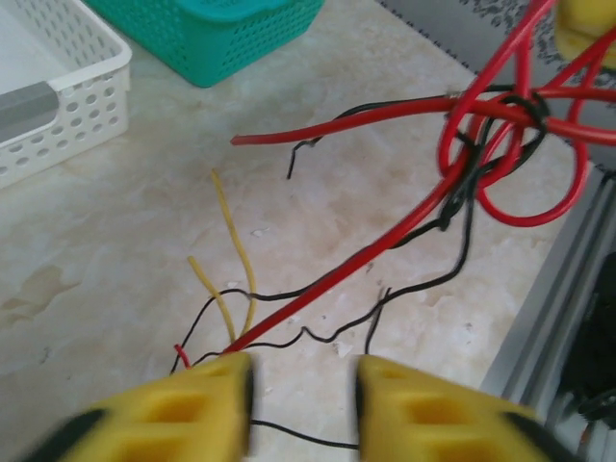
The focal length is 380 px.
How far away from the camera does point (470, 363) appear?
309mm

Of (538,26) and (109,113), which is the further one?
(538,26)

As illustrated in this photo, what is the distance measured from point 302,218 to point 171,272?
121mm

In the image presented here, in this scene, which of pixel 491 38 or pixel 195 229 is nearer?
pixel 195 229

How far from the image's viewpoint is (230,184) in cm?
33.6

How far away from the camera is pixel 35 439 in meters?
0.212

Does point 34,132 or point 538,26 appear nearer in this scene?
point 34,132

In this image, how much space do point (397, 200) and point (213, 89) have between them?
0.222m

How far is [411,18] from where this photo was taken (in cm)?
63.8

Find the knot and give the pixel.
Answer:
[500,130]

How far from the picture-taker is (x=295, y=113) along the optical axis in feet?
1.332

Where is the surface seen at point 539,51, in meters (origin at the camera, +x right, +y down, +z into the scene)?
(0.347, -0.267, 0.546)

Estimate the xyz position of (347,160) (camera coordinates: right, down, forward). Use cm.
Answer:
(4.8, -7.6, 39.1)

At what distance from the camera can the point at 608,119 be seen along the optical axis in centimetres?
53.6

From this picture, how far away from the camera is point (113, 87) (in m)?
0.281

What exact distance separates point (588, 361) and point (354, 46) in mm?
443

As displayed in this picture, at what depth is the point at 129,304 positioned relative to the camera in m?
0.262

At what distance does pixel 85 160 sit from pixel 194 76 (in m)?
0.134
